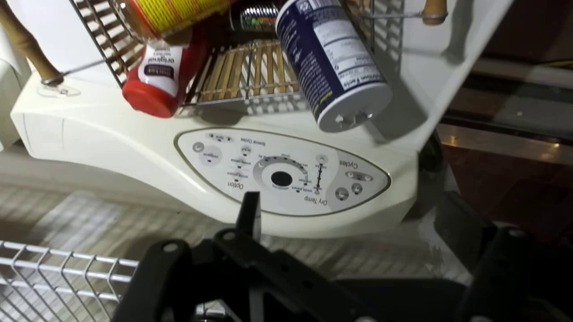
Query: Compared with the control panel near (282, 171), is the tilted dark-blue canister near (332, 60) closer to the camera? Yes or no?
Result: yes
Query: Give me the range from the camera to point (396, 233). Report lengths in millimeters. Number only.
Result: 857
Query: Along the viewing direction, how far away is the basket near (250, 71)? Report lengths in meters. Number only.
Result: 0.438
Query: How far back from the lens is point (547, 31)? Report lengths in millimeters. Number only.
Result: 1389
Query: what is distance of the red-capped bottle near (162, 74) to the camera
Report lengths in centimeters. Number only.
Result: 39.0
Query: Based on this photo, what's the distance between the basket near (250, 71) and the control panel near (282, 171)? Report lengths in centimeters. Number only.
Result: 17.3
